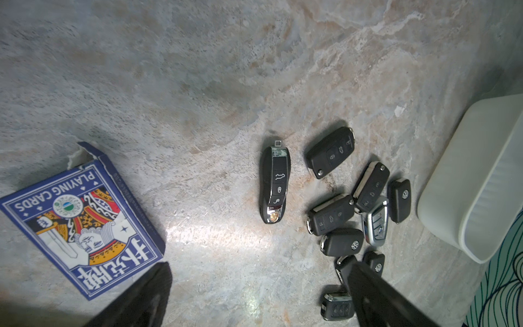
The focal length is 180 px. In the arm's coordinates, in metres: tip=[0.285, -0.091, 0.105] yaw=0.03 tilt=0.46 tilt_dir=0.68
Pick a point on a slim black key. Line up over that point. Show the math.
Slim black key: pixel (333, 149)
Going straight down, the gripper lands at: (223, 201)
Offset right in the image ≈ 0.118 m
Offset up in the image ≈ 0.045 m
Image right, in the arm's axes = (cos(yaw), sin(yaw)) = (cos(0.03), sin(0.03)) = (1.000, 0.030)
Image up, in the arm's axes = (-sin(yaw), cos(yaw)) = (-0.030, 1.000)
Move = offset right * image right + offset up * image up = 0.118 * (1.000, 0.030) + 0.045 * (-0.030, 1.000) = (0.117, 0.049) m
Goal = tip + move = (0.285, -0.091) + (0.117, 0.049) = (0.402, -0.042) m
Distance to move = sqrt(0.117^2 + 0.049^2) = 0.127 m
Lined up before moving (within 0.02 m)? 0.127 >= 0.02, so no
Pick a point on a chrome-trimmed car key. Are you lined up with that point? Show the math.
Chrome-trimmed car key: pixel (276, 156)
Going straight down, the gripper lands at: (223, 201)
Offset right in the image ≈ 0.050 m
Offset up in the image ≈ 0.043 m
Image right, in the arm's axes = (cos(yaw), sin(yaw)) = (cos(0.03), sin(0.03)) = (1.000, 0.030)
Image up, in the arm's axes = (-sin(yaw), cos(yaw)) = (-0.030, 1.000)
Move = offset right * image right + offset up * image up = 0.050 * (1.000, 0.030) + 0.043 * (-0.030, 1.000) = (0.049, 0.044) m
Goal = tip + move = (0.285, -0.091) + (0.049, 0.044) = (0.334, -0.047) m
Distance to move = sqrt(0.049^2 + 0.044^2) = 0.066 m
Lined up (within 0.02 m)? 0.066 >= 0.02, so no
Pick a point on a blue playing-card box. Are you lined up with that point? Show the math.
Blue playing-card box: pixel (79, 214)
Going straight down, the gripper lands at: (223, 201)
Offset right in the image ≈ -0.103 m
Offset up in the image ≈ 0.015 m (as if seen from straight overhead; perspective puts the point's pixel below the landing spot)
Image right, in the arm's axes = (cos(yaw), sin(yaw)) = (cos(0.03), sin(0.03)) = (1.000, 0.030)
Image up, in the arm's axes = (-sin(yaw), cos(yaw)) = (-0.030, 1.000)
Move = offset right * image right + offset up * image up = -0.103 * (1.000, 0.030) + 0.015 * (-0.030, 1.000) = (-0.103, 0.012) m
Goal = tip + move = (0.285, -0.091) + (-0.103, 0.012) = (0.182, -0.079) m
Distance to move = sqrt((-0.103)^2 + 0.012^2) = 0.104 m
Lined up (within 0.02 m)? 0.104 >= 0.02, so no
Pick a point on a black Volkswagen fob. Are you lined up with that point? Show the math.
Black Volkswagen fob: pixel (371, 185)
Going straight down, the gripper lands at: (223, 201)
Offset right in the image ≈ 0.186 m
Offset up in the image ≈ -0.002 m
Image right, in the arm's axes = (cos(yaw), sin(yaw)) = (cos(0.03), sin(0.03)) = (1.000, 0.030)
Image up, in the arm's axes = (-sin(yaw), cos(yaw)) = (-0.030, 1.000)
Move = offset right * image right + offset up * image up = 0.186 * (1.000, 0.030) + (-0.002) * (-0.030, 1.000) = (0.186, 0.004) m
Goal = tip + move = (0.285, -0.091) + (0.186, 0.004) = (0.471, -0.087) m
Distance to move = sqrt(0.186^2 + 0.004^2) = 0.186 m
Lined up (within 0.02 m)? 0.186 >= 0.02, so no
